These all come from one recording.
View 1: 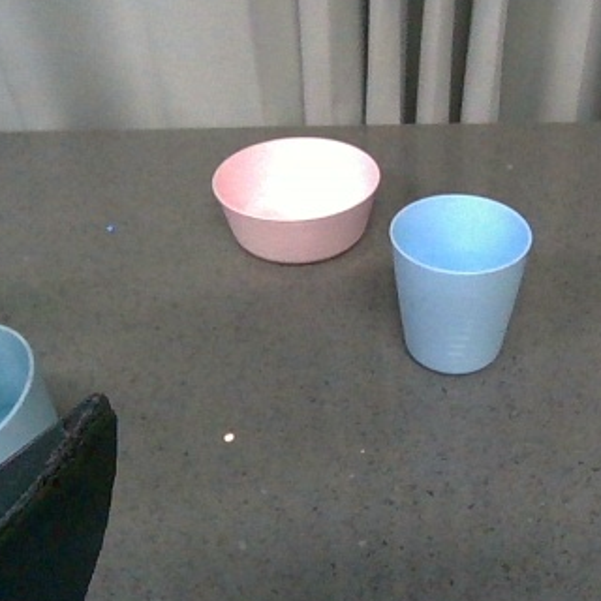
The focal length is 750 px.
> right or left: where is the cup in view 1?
right
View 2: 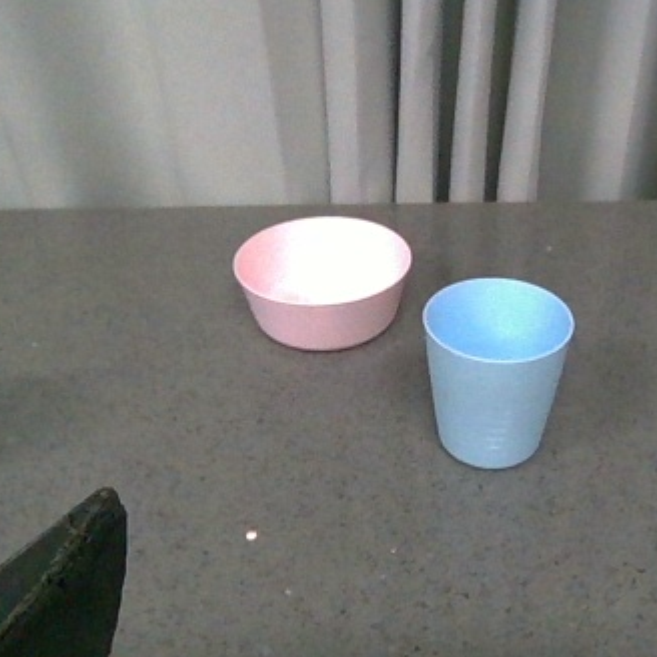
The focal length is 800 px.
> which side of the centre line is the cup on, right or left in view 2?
right
